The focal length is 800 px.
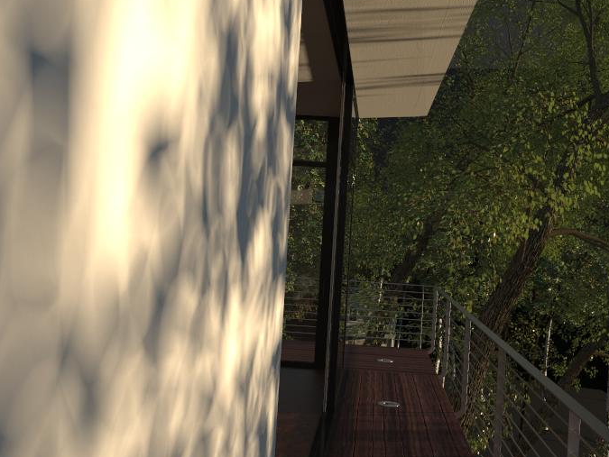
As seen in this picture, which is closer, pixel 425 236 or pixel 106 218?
pixel 106 218

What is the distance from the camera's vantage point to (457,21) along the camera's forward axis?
15.1ft

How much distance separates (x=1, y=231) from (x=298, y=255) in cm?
768

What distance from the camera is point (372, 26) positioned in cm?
450

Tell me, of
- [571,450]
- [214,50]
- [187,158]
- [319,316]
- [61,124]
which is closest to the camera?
[61,124]

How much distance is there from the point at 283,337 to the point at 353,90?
2.88m

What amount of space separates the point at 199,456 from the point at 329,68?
5.20 m

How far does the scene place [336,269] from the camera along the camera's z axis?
6.02 m

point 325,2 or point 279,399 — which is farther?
point 279,399

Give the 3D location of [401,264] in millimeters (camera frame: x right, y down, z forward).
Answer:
(2160, 807, 17804)

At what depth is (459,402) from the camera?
1021cm

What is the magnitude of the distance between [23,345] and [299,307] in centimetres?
769

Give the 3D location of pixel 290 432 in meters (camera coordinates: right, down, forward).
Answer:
(-0.10, 1.36, 5.35)

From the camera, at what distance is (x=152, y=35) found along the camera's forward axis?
309 mm

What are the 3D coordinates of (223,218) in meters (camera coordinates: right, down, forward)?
(-0.05, -0.01, 0.47)

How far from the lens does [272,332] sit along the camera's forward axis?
75 cm

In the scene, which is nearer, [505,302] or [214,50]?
[214,50]

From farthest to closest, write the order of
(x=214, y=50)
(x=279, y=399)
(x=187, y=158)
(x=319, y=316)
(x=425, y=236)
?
(x=425, y=236) → (x=319, y=316) → (x=279, y=399) → (x=214, y=50) → (x=187, y=158)

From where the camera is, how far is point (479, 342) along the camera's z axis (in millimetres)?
10472

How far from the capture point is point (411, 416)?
19.5ft

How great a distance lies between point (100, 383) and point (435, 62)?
567cm

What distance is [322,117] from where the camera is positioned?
785 cm

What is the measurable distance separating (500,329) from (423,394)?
4.06m
